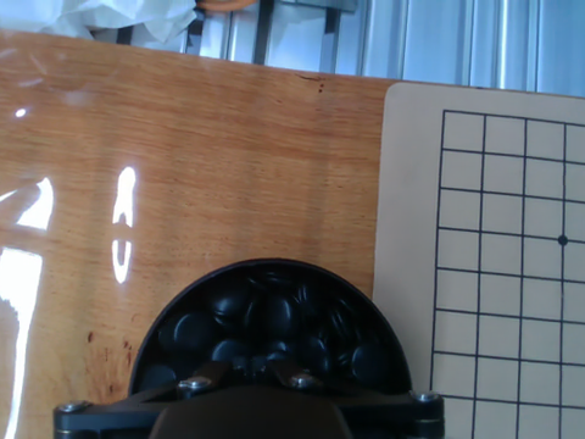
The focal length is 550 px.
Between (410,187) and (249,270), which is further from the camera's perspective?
(410,187)

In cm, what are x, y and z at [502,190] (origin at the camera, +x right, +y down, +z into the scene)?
(11.9, -1.6, 32.1)

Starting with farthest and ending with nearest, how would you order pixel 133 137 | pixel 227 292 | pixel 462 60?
pixel 462 60
pixel 133 137
pixel 227 292

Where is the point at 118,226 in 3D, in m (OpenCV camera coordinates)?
(-0.095, 0.004, 0.298)

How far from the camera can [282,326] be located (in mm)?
266

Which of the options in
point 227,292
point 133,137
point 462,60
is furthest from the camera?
point 462,60

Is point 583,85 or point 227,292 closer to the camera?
point 227,292

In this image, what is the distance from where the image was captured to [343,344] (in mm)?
270

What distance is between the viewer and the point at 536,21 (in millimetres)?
341

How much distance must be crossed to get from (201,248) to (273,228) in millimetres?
41

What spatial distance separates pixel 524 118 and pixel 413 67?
7.0cm

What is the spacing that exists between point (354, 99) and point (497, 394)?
0.592 ft

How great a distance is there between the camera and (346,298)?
0.875 ft

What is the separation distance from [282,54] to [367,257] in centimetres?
12.8

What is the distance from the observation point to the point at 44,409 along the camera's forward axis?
0.282 metres

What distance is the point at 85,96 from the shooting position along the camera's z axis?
304 mm

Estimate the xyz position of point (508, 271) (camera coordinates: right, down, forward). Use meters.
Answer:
(0.120, 0.029, 0.316)

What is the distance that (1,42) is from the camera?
302 mm

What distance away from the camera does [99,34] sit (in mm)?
310

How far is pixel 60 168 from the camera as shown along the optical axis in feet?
0.977

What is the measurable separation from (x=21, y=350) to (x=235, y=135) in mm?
163

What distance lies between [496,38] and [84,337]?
0.959 ft

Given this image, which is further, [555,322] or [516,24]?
[516,24]
